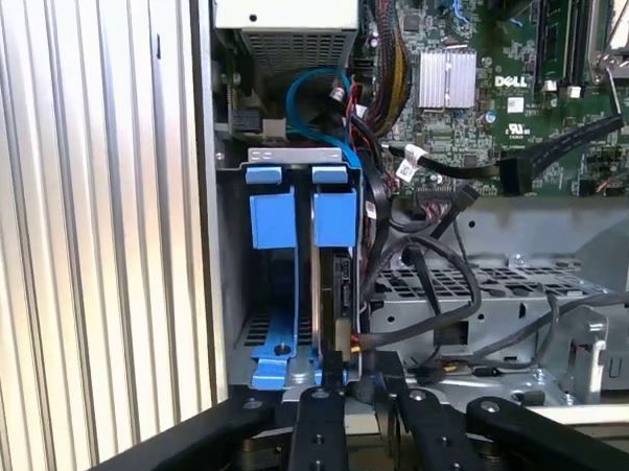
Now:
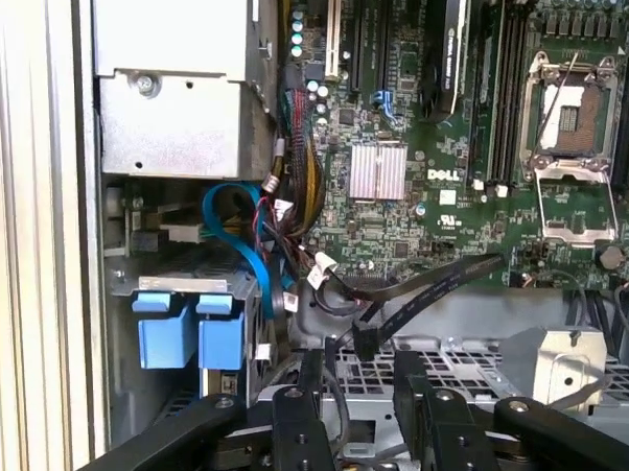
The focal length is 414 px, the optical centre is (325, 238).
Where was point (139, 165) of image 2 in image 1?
[253, 18]
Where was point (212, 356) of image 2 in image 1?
[327, 232]
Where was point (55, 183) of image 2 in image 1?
[108, 112]
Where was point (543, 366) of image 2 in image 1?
out of view
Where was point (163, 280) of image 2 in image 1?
[274, 151]
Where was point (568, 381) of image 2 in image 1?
out of view
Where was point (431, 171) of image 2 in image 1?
[498, 78]
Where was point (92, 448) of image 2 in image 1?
[208, 332]
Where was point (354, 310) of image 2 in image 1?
[426, 225]
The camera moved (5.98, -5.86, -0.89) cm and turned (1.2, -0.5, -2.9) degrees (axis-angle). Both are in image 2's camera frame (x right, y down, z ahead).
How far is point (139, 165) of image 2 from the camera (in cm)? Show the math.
Match in image 1: (253, 18)
Lens distortion: small
Without the rotation = (253, 18) rotated by (-1.2, 0.5, 2.9) degrees = (268, 26)
Shift in y = 26 - 165 = -139 px
Pixels from centre = 26 - 238 = -212 px
Depth = (focal length · move down - pixels from centre · move ahead) / shift = (414 · (-5.86) - (-212) · (-0.89)) / (-139) = (-2426.04 - 188.68) / (-139) = -2614.72 / (-139) = 18.8 cm
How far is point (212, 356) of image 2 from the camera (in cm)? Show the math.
Match in image 1: (327, 232)
Lens distortion: small
Without the rotation = (327, 232) rotated by (-1.2, 0.5, 2.9) degrees = (331, 241)
Shift in x = 331 - 212 = 119 px
Pixels from centre = 331 - 325 = 6 px
Depth = (focal length · move right - pixels from centre · move ahead) / shift = (414 · 5.98 - 6 · (-0.89)) / 119 = (2475.72 - (-5.34)) / 119 = 2481.06 / 119 = 20.8 cm
